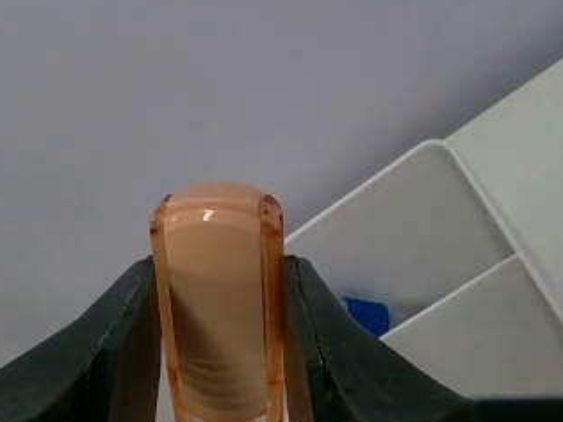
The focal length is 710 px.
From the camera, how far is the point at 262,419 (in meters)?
0.151

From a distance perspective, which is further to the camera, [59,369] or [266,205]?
[266,205]

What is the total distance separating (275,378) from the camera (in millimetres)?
149

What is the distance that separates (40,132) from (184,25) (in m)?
0.124

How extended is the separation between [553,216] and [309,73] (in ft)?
0.577

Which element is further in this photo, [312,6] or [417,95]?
[417,95]

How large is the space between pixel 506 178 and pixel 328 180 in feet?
0.443

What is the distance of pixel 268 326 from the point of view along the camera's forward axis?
0.142m

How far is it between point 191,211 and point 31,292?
1.485 feet

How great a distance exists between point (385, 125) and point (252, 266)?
1.194ft

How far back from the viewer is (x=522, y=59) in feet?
1.526

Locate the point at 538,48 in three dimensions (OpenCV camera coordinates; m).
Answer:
(0.168, -0.106, 0.462)

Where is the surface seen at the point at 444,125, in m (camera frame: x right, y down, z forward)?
(0.112, -0.059, 0.491)

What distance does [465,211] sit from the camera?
0.262 meters

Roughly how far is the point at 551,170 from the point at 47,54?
1.010ft

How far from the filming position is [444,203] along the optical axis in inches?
10.26

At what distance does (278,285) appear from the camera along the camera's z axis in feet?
0.463

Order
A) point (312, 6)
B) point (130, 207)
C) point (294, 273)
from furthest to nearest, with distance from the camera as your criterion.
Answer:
point (130, 207), point (312, 6), point (294, 273)

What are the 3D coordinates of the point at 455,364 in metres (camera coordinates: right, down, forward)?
(0.059, 0.052, 0.246)

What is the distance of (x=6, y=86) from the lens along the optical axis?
1.451ft

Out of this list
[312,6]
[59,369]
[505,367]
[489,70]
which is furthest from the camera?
[489,70]

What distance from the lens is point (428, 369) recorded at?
24.6cm

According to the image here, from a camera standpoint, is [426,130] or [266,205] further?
[426,130]
